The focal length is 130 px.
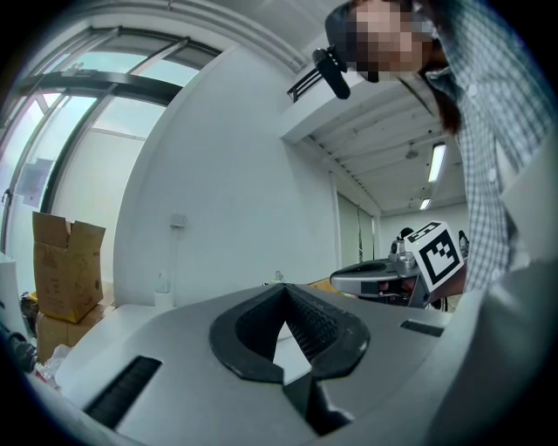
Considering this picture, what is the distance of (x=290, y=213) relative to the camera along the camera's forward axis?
1.338 meters

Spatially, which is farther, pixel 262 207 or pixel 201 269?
pixel 262 207

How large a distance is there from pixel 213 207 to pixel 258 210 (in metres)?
0.370

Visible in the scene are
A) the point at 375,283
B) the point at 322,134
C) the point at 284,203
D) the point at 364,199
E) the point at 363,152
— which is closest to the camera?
the point at 375,283

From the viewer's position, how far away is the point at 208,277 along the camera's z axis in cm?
76.4

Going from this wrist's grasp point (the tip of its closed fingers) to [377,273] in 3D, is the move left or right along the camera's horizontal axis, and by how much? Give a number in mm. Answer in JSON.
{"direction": "right", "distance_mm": 146}

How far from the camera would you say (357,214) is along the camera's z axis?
10.789 ft

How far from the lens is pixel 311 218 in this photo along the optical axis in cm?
156.5

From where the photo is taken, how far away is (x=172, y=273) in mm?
624

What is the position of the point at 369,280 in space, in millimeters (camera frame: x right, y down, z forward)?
(134, 87, 167)

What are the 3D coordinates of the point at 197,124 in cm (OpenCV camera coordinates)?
(-66.5, -79.6, 80.6)

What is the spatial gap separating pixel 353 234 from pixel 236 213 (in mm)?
2955

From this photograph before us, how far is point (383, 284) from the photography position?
0.156 meters

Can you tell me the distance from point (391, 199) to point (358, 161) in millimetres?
2445

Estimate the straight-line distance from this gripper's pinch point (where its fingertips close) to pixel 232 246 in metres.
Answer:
0.875

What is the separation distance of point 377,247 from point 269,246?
461.2cm

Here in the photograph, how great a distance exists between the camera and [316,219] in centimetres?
162.2

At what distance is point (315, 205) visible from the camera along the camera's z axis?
5.436ft

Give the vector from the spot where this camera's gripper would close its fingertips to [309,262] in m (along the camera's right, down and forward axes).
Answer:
(0.329, 0.400, 1.324)

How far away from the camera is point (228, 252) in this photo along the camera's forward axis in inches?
34.68

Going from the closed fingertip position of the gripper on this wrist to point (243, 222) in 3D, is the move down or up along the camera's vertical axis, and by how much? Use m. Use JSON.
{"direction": "up", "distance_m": 0.055}

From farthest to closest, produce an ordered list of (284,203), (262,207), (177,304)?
(284,203) > (262,207) > (177,304)

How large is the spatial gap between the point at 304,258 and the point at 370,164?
2095mm

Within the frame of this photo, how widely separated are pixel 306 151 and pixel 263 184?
102.3 centimetres

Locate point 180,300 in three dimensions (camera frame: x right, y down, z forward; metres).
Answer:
(-0.610, 0.479, 0.616)

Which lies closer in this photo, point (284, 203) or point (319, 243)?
point (284, 203)

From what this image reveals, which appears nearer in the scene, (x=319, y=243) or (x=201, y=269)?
(x=201, y=269)
